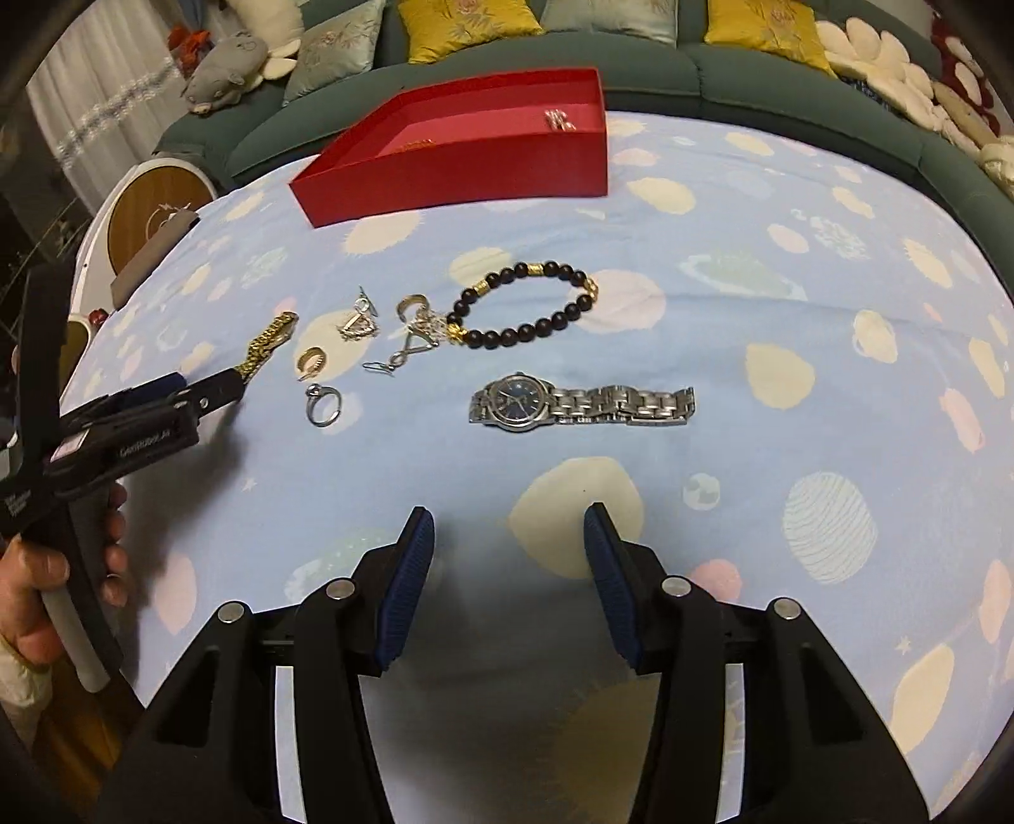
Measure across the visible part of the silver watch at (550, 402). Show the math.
True size ≈ 9.0 cm
Endpoints: (470, 402), (694, 402)
Size in the image = 694 - 470 = 224 px
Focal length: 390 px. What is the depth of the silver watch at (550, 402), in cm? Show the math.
Depth = focal length × true size / size in the image = 390 × 9.0 / 224 = 15.7 cm
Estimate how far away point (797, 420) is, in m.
0.128
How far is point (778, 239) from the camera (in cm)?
18.3
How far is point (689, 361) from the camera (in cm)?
15.1
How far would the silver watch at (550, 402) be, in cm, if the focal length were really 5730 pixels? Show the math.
Depth = focal length × true size / size in the image = 5730 × 9.0 / 224 = 230.2 cm
